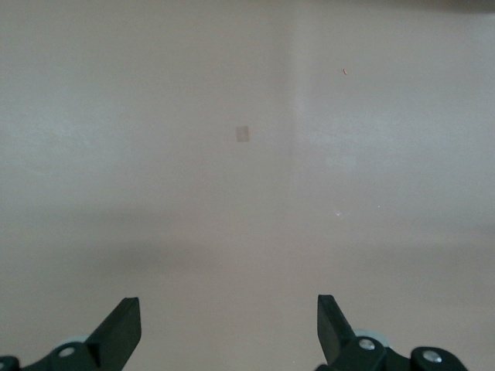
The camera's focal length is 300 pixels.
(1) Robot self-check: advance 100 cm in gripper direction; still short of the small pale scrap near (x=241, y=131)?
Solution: Nope
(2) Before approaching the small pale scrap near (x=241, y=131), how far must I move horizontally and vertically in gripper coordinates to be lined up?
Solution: Left by 0.6 cm, then up by 13.6 cm
